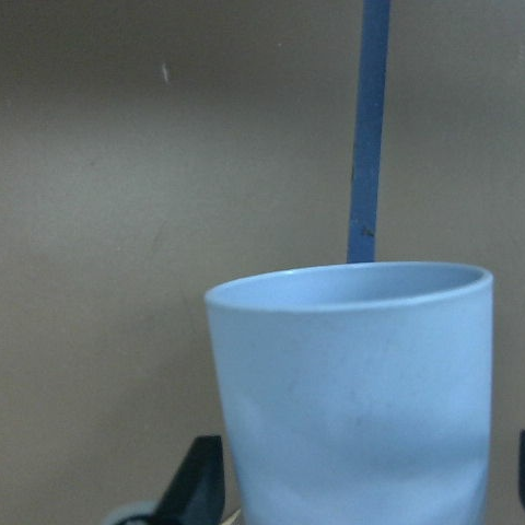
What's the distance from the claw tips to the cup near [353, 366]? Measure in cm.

5.1

